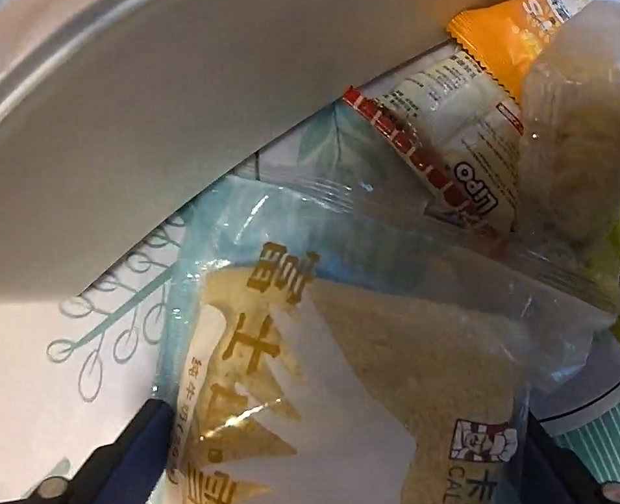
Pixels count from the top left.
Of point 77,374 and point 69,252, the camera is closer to point 69,252.
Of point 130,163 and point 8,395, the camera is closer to point 130,163.
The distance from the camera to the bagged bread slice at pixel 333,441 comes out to 8.9 centimetres.
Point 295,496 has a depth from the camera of 8.5 centimetres.
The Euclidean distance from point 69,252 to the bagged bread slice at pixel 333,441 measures 7.9 centimetres.
